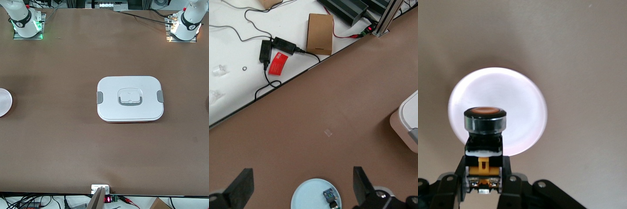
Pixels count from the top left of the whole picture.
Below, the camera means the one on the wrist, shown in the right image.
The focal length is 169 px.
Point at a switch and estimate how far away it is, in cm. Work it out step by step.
Location: (484, 130)
Opposite edges: (465, 150), (502, 150)
Size in pixels = 502 − 465 = 37 px
True size ≈ 2.9 cm
Depth = focal length × true size / size in pixels = 169 × 2.9 / 37 = 13.2 cm
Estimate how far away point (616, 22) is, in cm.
25.9
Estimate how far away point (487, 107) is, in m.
0.159
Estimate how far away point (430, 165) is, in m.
0.409
